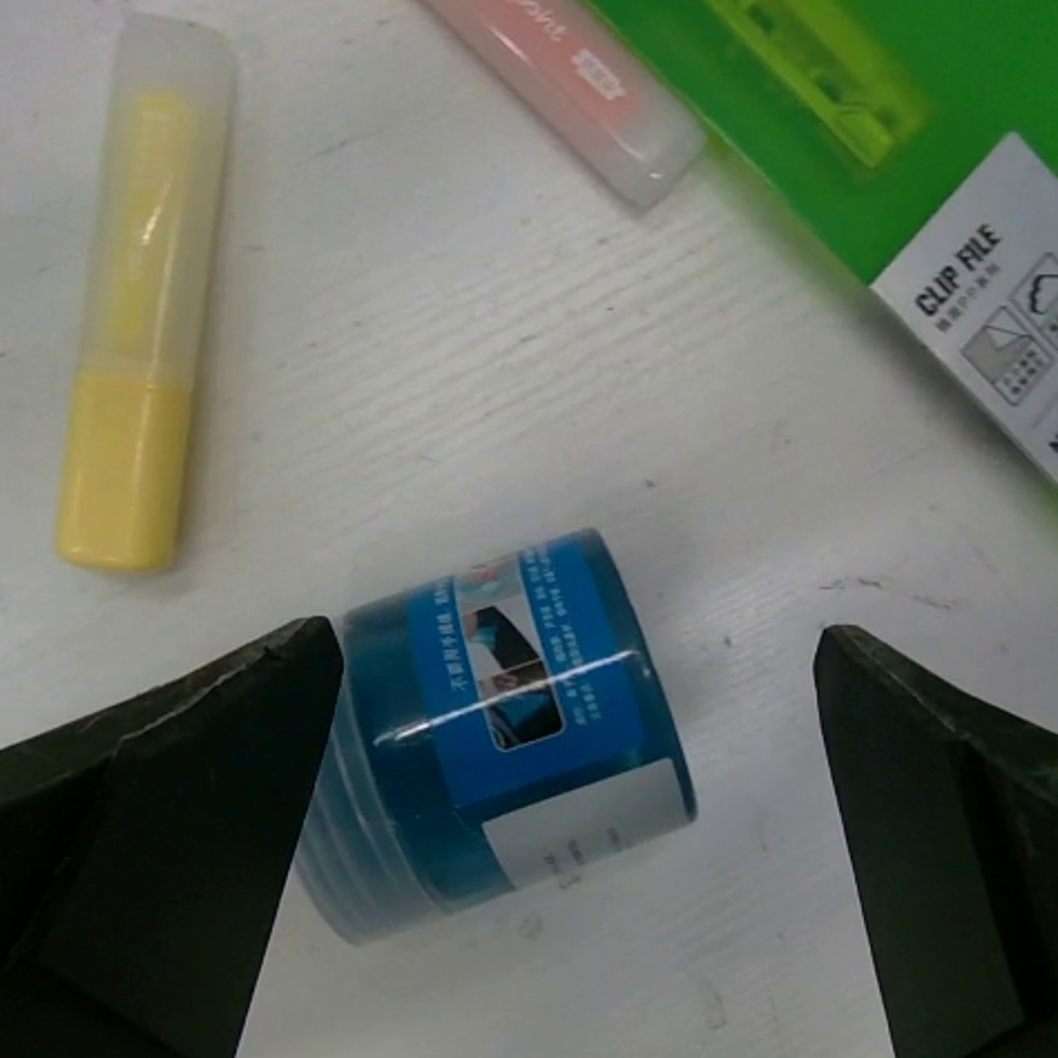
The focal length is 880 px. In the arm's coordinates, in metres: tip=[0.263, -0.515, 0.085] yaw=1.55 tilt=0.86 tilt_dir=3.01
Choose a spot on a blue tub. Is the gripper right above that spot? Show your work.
Blue tub: at (498, 726)
Going straight down, the gripper lands at: (569, 638)
Gap right in the picture ≈ -0.013 m
Gap up in the picture ≈ -0.014 m
Picture right, in the arm's axes = (cos(yaw), sin(yaw)) = (cos(1.55), sin(1.55)) = (0.021, 1.000)
Picture up, in the arm's axes = (-sin(yaw), cos(yaw)) = (-1.000, 0.021)
Move = gap right × picture right + gap up × picture up = -0.013 × (0.021, 1.000) + (-0.014) × (-1.000, 0.021) = (0.014, -0.013) m
Goal = tip + move = (0.263, -0.515) + (0.014, -0.013) = (0.277, -0.528) m
Distance to move = √(0.014² + (-0.013)²) = 0.019 m
Lined up (within 0.02 m)? 0.019 < 0.02, so yes
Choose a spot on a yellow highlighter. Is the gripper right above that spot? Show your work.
Yellow highlighter: at (130, 333)
Going straight down, the gripper lands at: (569, 638)
Gap right in the picture ≈ -0.090 m
Gap up in the picture ≈ 0.060 m
Picture right, in the arm's axes = (cos(yaw), sin(yaw)) = (cos(1.55), sin(1.55)) = (0.021, 1.000)
Picture up, in the arm's axes = (-sin(yaw), cos(yaw)) = (-1.000, 0.021)
Move = gap right × picture right + gap up × picture up = -0.090 × (0.021, 1.000) + 0.060 × (-1.000, 0.021) = (-0.062, -0.089) m
Goal = tip + move = (0.263, -0.515) + (-0.062, -0.089) = (0.201, -0.604) m
Distance to move = √((-0.062)² + (-0.089)²) = 0.108 m
Lined up (within 0.02 m)? 0.108 ≥ 0.02, so no
